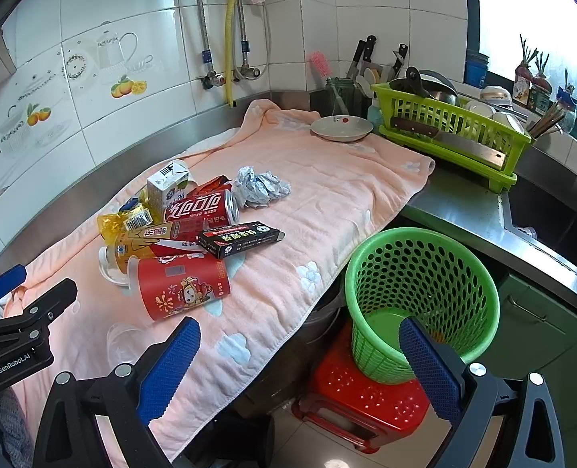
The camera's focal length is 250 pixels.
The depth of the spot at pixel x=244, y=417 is 639 mm.
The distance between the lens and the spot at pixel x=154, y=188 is 342 mm.
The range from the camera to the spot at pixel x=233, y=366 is 244 mm.
